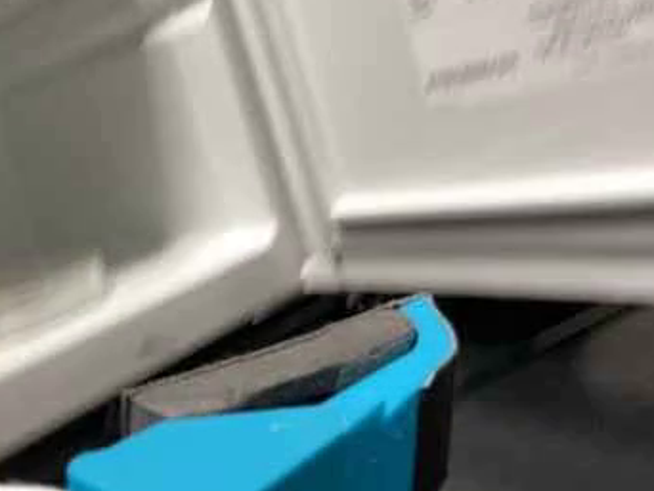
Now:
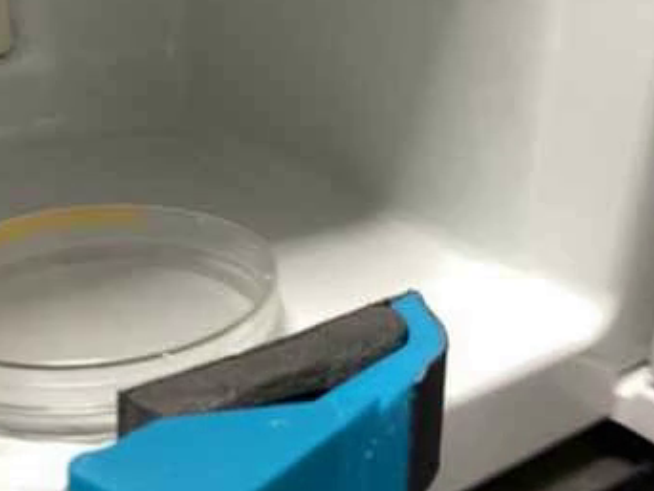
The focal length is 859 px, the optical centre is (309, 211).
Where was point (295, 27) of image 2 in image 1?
[88, 172]
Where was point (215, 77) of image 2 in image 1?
[54, 226]
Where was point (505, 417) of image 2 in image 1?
[228, 294]
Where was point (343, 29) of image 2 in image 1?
[112, 160]
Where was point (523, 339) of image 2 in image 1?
[229, 259]
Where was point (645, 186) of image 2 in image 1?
[256, 166]
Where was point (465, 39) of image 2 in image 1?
[166, 136]
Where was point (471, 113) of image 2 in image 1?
[183, 172]
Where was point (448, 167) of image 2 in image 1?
[185, 205]
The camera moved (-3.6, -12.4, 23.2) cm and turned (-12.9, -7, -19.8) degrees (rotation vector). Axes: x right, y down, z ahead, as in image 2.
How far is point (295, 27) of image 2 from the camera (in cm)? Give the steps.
Same point in image 1: (88, 172)
Lens distortion: small
Corrected for the turn = (88, 172) rotated by (12.9, 7, 19.8) degrees = (248, -78)
Parallax in y = -78 − 27 = -105 px
Pixels from centre = -78 − 211 = -289 px
Depth = (focal length × move down − pixels from centre × move ahead) / parallax = (859 × (-12.4) − (-289) × 23.2) / (-105) = (-10651.6 − (-6704.8)) / (-105) = -3946.8 / (-105) = 37.6 cm
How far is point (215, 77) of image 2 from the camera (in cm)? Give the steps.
Same point in image 1: (54, 226)
Lens distortion: small
Corrected for the turn = (54, 226) rotated by (12.9, 7, 19.8) degrees = (200, -35)
Parallax in y = -35 − 77 = -112 px
Pixels from centre = -35 − 211 = -246 px
Depth = (focal length × move down − pixels from centre × move ahead) / parallax = (859 × (-12.4) − (-246) × 23.2) / (-112) = (-10651.6 − (-5707.2)) / (-112) = -4944.4 / (-112) = 44.1 cm
